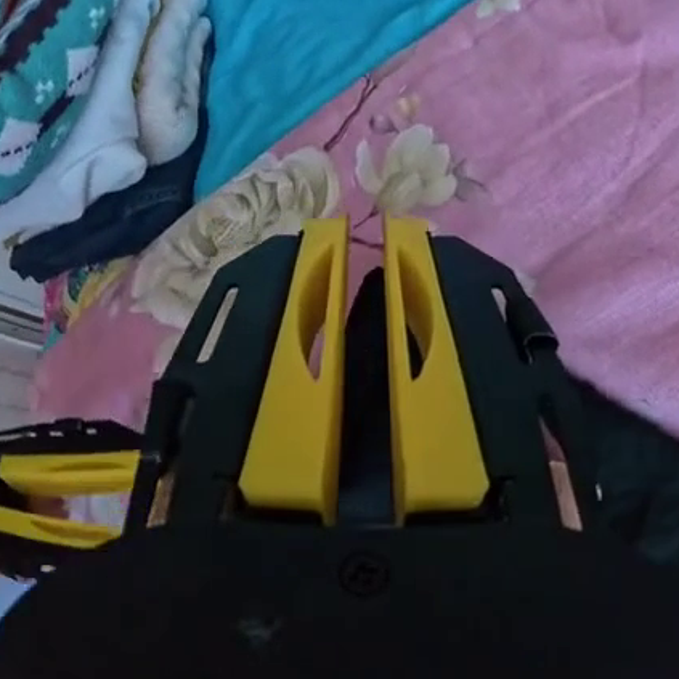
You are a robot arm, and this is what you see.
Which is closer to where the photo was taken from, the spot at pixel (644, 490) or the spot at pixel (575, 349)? The spot at pixel (644, 490).
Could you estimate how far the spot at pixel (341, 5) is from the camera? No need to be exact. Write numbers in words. Thirty-eight centimetres.
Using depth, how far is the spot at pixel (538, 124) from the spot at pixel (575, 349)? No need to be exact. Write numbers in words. Fourteen centimetres.
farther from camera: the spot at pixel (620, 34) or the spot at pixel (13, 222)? The spot at pixel (13, 222).
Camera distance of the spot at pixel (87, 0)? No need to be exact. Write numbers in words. Twenty-eight centimetres.
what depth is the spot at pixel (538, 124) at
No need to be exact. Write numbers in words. Twenty-four centimetres.
